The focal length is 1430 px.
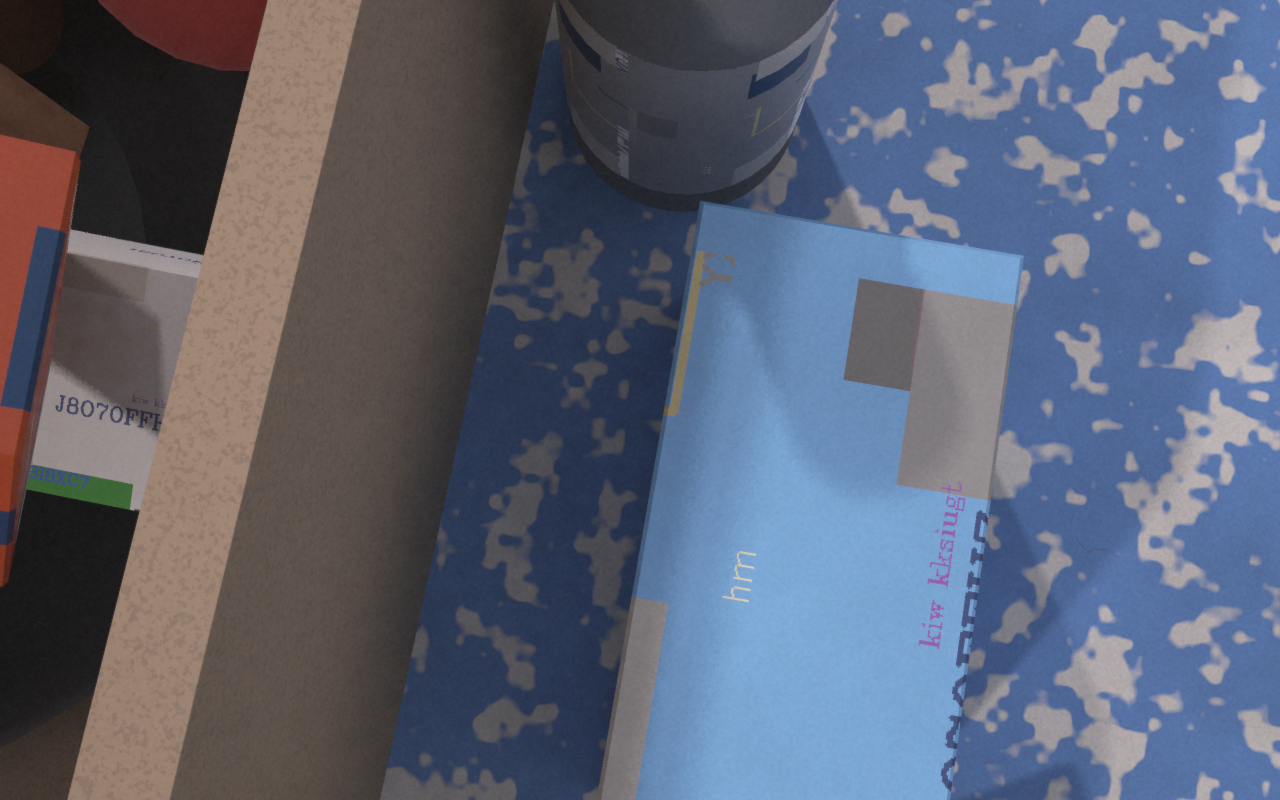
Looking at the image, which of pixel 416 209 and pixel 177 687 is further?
pixel 416 209

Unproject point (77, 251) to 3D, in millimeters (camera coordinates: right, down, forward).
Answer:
(-109, -29, 278)

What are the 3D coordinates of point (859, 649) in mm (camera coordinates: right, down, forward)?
(40, 45, 260)

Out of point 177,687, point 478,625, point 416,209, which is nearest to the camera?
point 177,687

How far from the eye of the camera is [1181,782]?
0.335m

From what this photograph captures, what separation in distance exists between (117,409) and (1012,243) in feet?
0.697

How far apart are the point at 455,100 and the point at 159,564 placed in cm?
11.7

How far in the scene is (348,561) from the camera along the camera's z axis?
0.801 feet

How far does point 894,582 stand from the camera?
10.32 inches

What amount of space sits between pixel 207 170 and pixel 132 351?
3.19 inches

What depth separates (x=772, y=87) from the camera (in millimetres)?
284

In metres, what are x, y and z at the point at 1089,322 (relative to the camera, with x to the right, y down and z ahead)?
(0.110, -0.019, 0.352)

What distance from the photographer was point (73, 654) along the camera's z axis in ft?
1.031

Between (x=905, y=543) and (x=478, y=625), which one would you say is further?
(x=478, y=625)

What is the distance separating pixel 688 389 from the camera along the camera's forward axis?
26.7cm

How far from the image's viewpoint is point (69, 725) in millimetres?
332

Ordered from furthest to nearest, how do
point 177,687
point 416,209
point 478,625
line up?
point 478,625, point 416,209, point 177,687

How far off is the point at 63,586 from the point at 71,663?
20 millimetres

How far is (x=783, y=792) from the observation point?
256 millimetres

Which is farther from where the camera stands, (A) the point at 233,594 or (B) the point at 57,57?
(B) the point at 57,57

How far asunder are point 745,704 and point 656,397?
0.349 ft

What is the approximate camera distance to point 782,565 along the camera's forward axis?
0.861ft

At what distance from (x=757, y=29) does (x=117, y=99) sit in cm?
17.9
